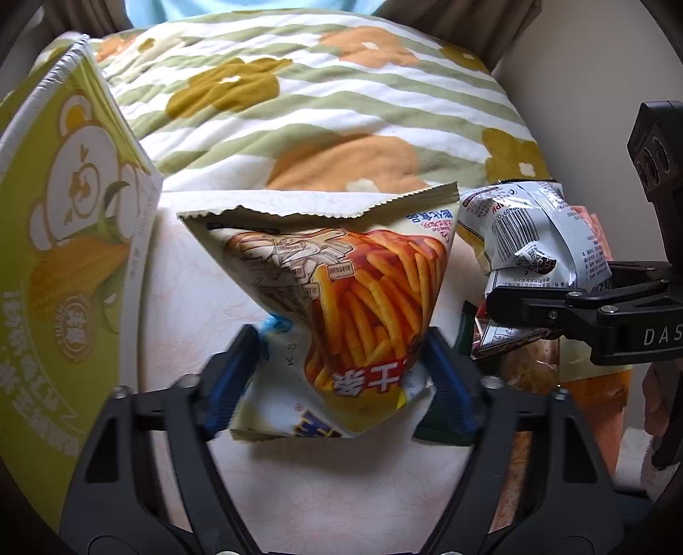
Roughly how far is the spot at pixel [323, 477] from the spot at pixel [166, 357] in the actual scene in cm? 11.9 cm.
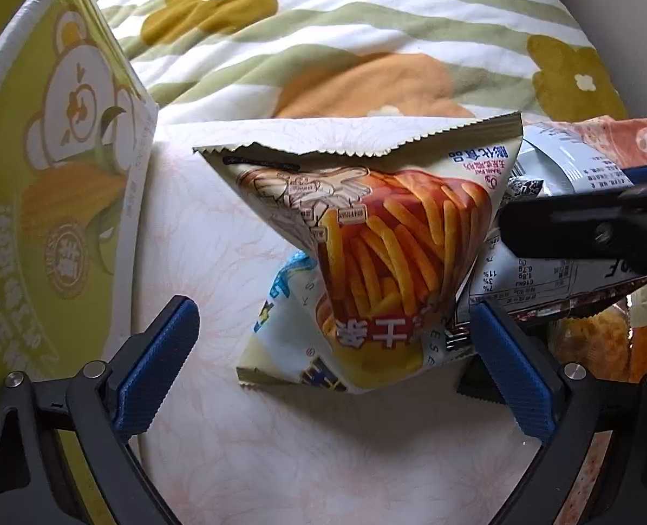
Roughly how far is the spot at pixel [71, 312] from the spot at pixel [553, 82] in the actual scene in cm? 68.3 cm.
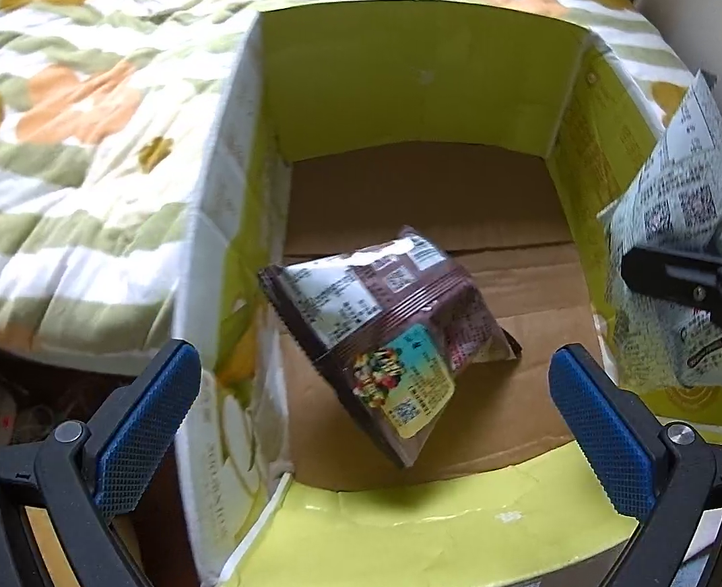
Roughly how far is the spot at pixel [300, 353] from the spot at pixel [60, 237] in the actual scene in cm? 44.8 cm.
